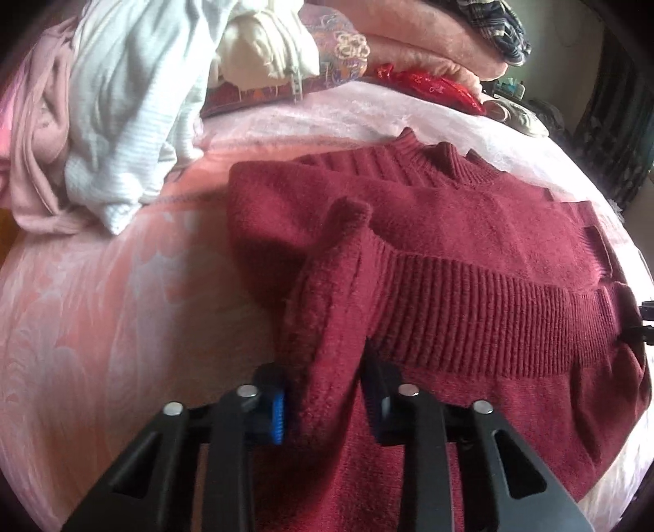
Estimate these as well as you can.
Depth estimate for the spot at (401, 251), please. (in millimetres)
approx. 158 mm

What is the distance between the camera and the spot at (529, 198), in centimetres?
approx. 22.0 cm

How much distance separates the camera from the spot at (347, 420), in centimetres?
approx. 9.1 cm

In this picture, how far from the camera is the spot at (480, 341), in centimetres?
approx. 12.8 cm

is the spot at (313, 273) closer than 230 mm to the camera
yes

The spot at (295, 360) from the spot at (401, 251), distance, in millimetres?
approx. 101 mm

